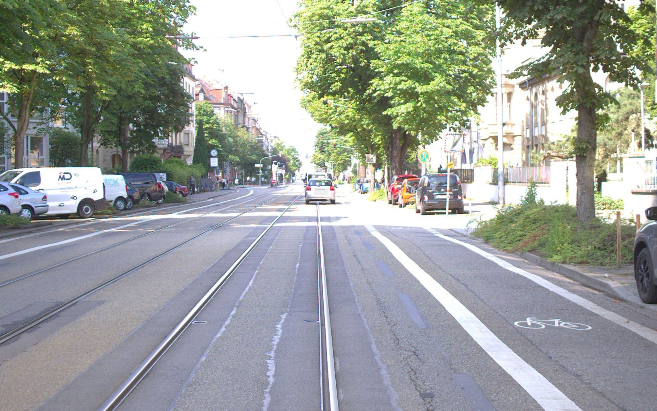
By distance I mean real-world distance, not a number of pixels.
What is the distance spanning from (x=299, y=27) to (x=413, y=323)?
58502 millimetres

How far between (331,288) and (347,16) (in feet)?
168

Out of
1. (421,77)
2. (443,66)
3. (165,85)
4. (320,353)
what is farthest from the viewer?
(443,66)

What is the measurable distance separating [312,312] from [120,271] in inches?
268

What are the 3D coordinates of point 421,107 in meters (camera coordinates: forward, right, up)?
(53.82, 4.39, 4.30)

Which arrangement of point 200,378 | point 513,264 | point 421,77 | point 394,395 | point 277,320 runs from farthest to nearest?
point 421,77 > point 513,264 > point 277,320 > point 200,378 > point 394,395

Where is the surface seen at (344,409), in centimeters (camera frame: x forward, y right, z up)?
(795, 12, -140)

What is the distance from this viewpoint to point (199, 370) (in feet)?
31.5

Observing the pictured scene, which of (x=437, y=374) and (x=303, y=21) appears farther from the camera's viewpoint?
(x=303, y=21)

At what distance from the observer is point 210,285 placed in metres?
17.3

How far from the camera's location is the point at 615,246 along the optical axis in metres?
19.5

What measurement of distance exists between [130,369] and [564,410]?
363 cm

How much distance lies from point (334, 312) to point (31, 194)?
26.3m

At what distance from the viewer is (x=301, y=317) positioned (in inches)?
524

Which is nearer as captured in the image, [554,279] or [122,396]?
[122,396]

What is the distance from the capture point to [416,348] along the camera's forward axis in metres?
10.9

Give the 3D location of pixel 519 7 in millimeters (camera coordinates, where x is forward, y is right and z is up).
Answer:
(23060, 3799, 3793)

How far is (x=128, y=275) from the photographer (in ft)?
62.6

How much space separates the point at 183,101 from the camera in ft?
239

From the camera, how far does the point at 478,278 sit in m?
18.9

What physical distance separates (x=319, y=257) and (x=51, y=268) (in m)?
5.39

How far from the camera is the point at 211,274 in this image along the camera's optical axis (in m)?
19.1
